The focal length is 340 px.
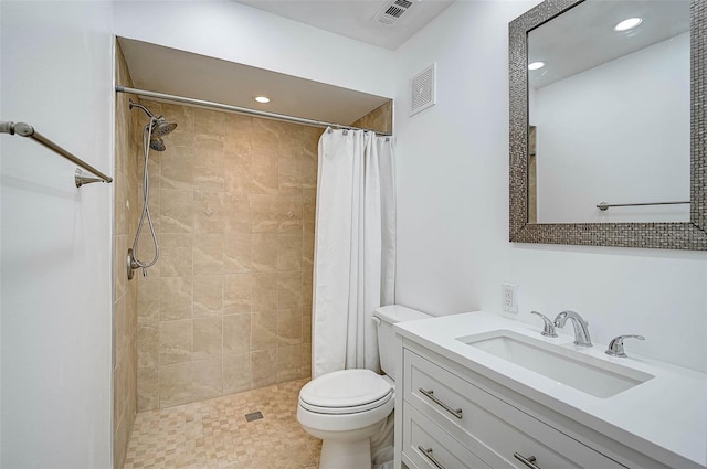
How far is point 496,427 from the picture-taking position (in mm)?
939

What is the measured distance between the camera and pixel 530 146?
4.61 feet

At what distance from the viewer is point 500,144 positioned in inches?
60.4

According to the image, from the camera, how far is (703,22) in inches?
37.5

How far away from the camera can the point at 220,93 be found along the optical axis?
87.5 inches

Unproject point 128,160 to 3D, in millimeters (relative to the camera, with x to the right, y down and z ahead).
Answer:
(-1321, -435, 1991)

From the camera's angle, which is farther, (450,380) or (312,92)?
(312,92)

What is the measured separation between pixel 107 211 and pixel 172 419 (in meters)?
1.55

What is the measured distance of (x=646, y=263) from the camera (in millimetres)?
1054

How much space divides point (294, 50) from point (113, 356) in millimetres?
1853

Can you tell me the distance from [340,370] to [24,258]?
169 centimetres

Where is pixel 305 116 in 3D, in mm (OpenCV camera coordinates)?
(-386, -948, 2719)

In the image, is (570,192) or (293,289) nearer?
(570,192)

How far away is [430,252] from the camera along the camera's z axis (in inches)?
76.9

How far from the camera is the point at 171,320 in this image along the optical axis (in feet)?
7.93

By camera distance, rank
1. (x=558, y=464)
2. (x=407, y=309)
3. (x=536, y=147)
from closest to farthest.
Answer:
(x=558, y=464) < (x=536, y=147) < (x=407, y=309)

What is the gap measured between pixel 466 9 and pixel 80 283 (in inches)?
80.4

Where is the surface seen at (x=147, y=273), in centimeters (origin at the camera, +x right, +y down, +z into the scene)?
(-143, 27, 235)

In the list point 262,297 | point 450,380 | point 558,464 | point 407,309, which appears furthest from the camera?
point 262,297

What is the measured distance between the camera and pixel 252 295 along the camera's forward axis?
2.67 metres

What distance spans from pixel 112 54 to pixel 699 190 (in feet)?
7.40

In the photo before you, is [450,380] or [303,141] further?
[303,141]

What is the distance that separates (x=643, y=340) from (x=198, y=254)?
2502 mm
